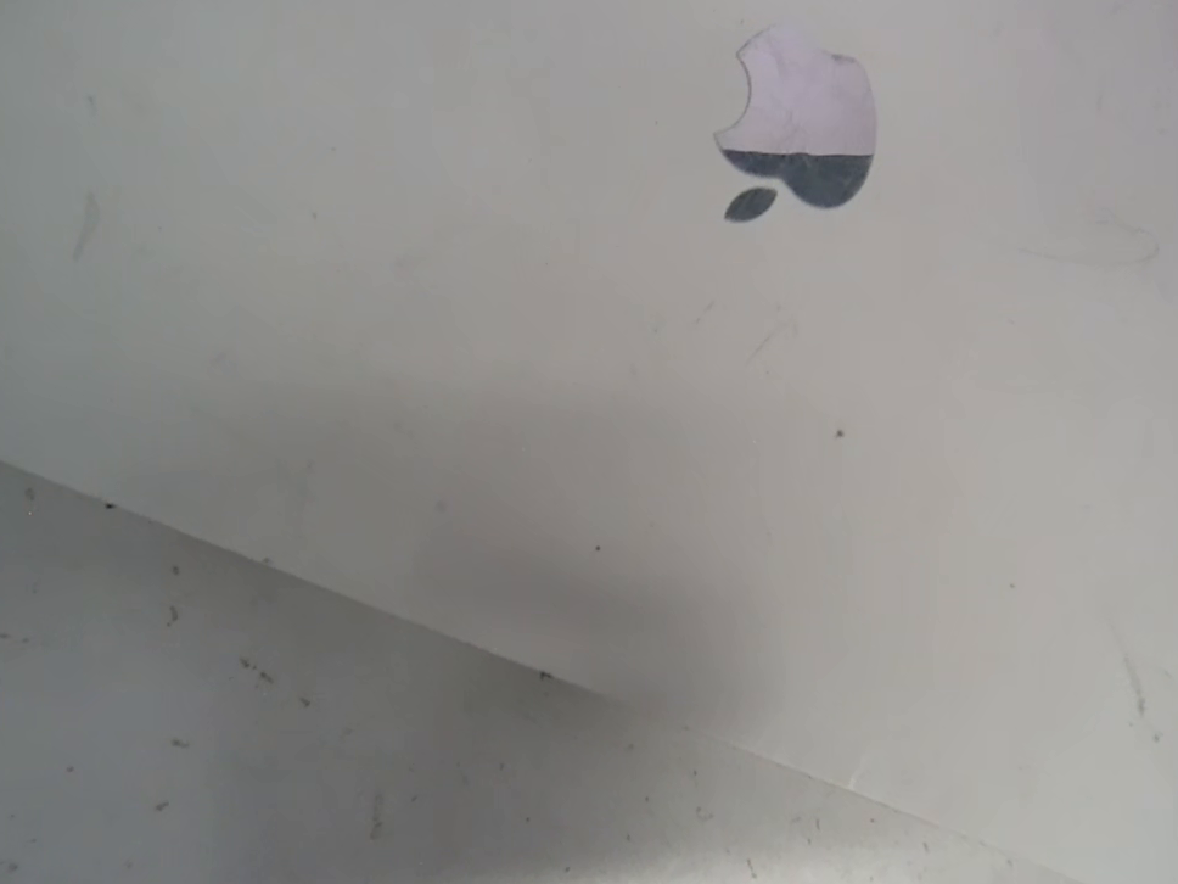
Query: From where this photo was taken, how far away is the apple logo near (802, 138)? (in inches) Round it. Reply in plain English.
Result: 6 inches or so.
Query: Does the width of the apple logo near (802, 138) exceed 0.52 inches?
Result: Yes
